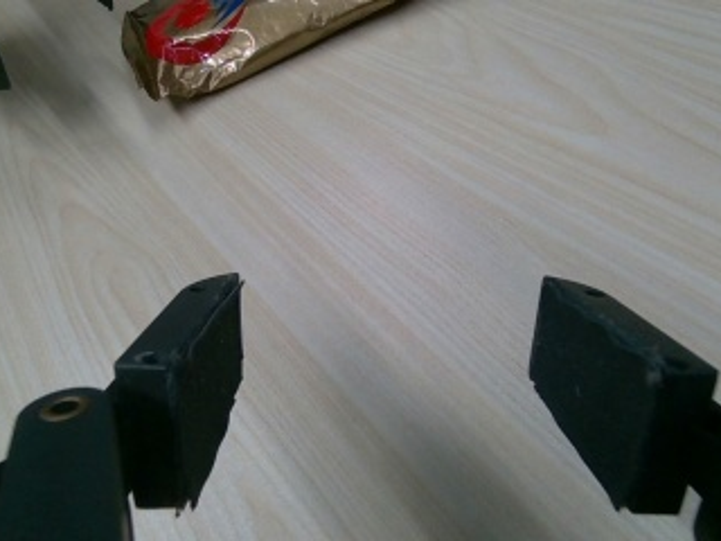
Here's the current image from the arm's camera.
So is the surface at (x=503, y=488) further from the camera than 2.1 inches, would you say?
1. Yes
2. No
1. Yes
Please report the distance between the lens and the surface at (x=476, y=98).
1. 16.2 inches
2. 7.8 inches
2. 7.8 inches
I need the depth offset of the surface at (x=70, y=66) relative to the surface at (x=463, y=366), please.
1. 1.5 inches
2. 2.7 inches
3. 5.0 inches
3. 5.0 inches
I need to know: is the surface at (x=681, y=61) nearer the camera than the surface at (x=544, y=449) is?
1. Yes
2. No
2. No
